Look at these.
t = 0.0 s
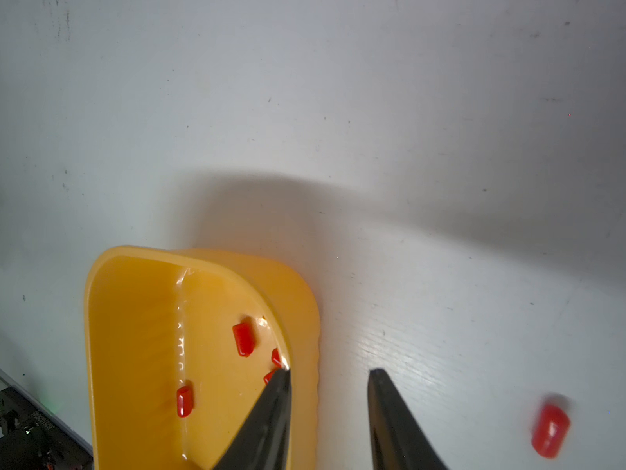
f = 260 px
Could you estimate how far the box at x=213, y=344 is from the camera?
Roughly 225 mm.
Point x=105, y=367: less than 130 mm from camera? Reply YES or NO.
NO.
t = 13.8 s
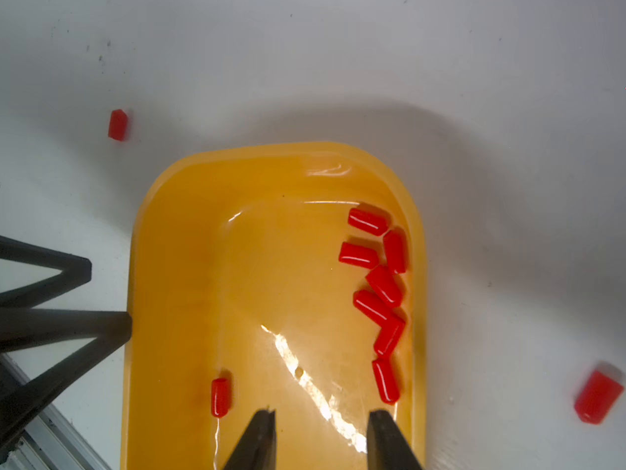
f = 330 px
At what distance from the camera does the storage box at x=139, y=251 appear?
Roughly 192 mm.
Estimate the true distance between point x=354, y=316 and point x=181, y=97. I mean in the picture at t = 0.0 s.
Roughly 206 mm.
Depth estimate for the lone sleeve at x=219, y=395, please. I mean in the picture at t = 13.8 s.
Roughly 228 mm.
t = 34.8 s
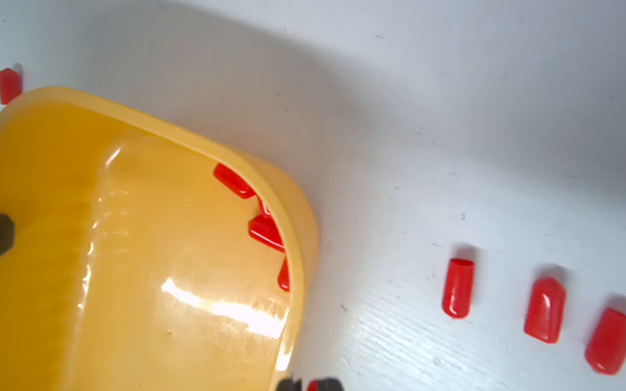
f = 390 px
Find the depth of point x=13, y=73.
Roughly 260 mm.
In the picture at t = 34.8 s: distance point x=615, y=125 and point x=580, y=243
Roughly 45 mm.
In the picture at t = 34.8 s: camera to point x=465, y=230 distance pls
Roughly 178 mm.
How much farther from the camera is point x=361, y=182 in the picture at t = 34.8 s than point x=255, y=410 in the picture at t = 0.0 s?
115 mm.
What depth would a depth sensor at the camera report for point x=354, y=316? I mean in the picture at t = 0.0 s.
Roughly 175 mm.
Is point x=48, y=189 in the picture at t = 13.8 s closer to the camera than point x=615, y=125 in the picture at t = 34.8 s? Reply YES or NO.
NO.
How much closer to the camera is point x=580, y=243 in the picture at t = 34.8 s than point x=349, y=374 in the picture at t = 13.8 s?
40 mm.
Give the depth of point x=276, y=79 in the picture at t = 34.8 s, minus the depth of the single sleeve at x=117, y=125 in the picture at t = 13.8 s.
-83 mm.
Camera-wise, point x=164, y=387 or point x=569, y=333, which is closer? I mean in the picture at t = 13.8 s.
Point x=569, y=333.
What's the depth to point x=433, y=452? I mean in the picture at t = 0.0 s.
Roughly 61 mm.
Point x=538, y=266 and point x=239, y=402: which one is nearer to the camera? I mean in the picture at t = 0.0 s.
Point x=538, y=266.
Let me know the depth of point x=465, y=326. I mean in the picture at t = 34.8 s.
Roughly 184 mm.
